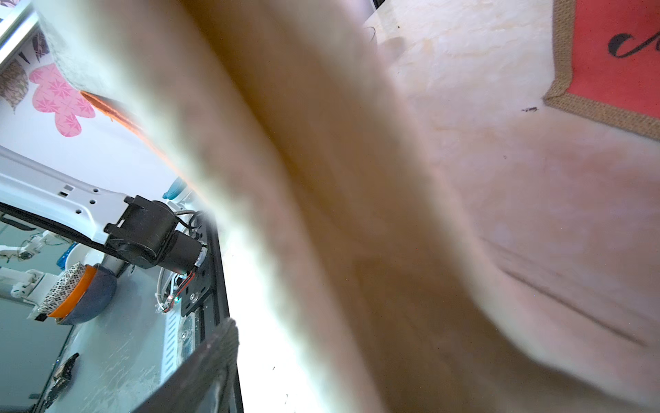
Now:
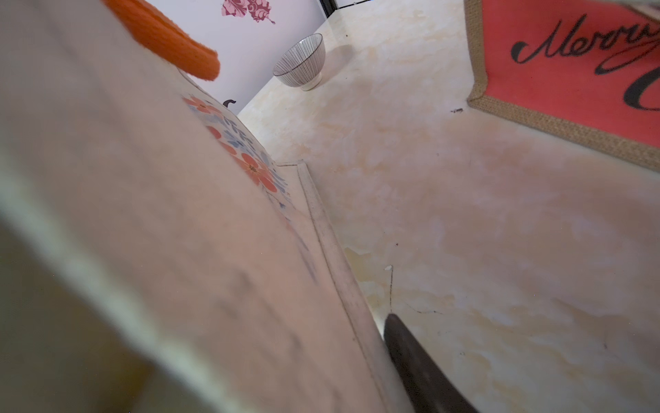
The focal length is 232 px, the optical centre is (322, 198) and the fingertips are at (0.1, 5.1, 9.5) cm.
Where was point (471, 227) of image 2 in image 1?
[545, 238]
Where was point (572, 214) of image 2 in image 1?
out of view
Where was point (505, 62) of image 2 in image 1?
[598, 56]
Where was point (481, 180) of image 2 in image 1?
[560, 188]
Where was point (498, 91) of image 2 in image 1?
[586, 88]
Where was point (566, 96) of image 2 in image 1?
out of view
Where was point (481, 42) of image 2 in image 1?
[569, 35]
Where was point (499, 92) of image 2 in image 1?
[587, 90]
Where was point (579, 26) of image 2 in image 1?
out of view
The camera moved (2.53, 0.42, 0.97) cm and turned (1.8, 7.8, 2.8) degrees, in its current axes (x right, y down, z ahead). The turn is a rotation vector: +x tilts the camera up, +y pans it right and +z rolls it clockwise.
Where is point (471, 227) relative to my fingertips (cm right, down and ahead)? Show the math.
In image 1: (545, 238)
Lens distortion: small
With the camera's turn undone = (545, 238) rotated by (-1.8, -7.8, -2.8) degrees = (493, 232)
Parallax in x = 493 - 471 = 22 px
Pixels from centre = 493 - 322 = 171 px
Depth = (focal length * move right - pixels from centre * move ahead) / parallax = (232 * 2.53 - 171 * 0.97) / 22 = (586.96 - 165.87) / 22 = 421.09 / 22 = 19.1 cm
Right of the camera: about 12.4 cm
Down from the camera: about 2.2 cm
From the fingertips = (right, down, depth) - fingertips = (12.4, 2.2, 19.1) - (0.1, 5.1, 9.5) = (12.3, -2.9, 9.6) cm
Would the fingertips close on that exact spot? no
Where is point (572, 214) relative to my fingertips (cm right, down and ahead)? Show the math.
In image 1: out of view, so can't triangulate
Depth by eye: about 15.9 cm
Right of the camera = (x - centre x) * depth / focal length = (572 - 322) * 15.9 / 232 = 17.1 cm
Down from the camera = (y - centre y) * depth / focal length = (214 - 198) * 15.9 / 232 = 1.1 cm
From the fingertips = (right, down, depth) - fingertips = (17.1, 1.1, 15.9) - (0.1, 5.1, 9.5) = (17.0, -4.0, 6.4) cm
Would the fingertips close on that exact spot? no
